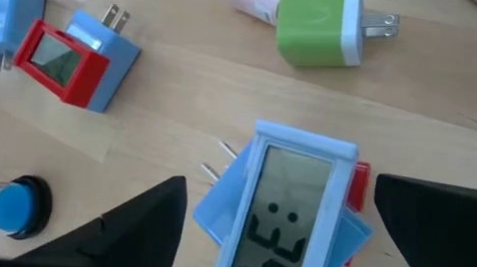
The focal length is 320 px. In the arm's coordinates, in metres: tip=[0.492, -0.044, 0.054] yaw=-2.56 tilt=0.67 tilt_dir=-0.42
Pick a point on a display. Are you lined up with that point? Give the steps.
Display: pixel (286, 218)
Going straight down, the gripper lands at: (286, 190)
Offset right in the picture: about 0.001 m
Offset up in the picture: about -0.009 m
Picture right, in the arm's axes = (cos(yaw), sin(yaw)) = (cos(-2.56), sin(-2.56)) = (-0.836, -0.549)
Picture up, in the arm's axes = (-sin(yaw), cos(yaw)) = (0.549, -0.836)
Move = offset right * picture right + offset up * picture up = 0.001 * (-0.836, -0.549) + (-0.009) * (0.549, -0.836) = (-0.006, 0.007) m
Target = tip + move = (0.492, -0.044) + (-0.006, 0.007) = (0.486, -0.037) m
Distance to move = sqrt((-0.006)^2 + 0.007^2) = 0.009 m
Lined up (within 0.02 m)? 0.009 < 0.02, so yes
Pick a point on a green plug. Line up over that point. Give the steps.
Green plug: pixel (321, 25)
Going straight down, the gripper lands at: (286, 190)
Offset right in the picture: about 0.008 m
Offset up in the picture: about 0.076 m
Picture right, in the arm's axes = (cos(yaw), sin(yaw)) = (cos(-2.56), sin(-2.56)) = (-0.836, -0.549)
Picture up, in the arm's axes = (-sin(yaw), cos(yaw)) = (0.549, -0.836)
Move = offset right * picture right + offset up * picture up = 0.008 * (-0.836, -0.549) + 0.076 * (0.549, -0.836) = (0.035, -0.068) m
Target = tip + move = (0.492, -0.044) + (0.035, -0.068) = (0.527, -0.112) m
Distance to move = sqrt(0.035^2 + (-0.068)^2) = 0.076 m
Already lined up (within 0.02 m)? 0.076 >= 0.02, so no
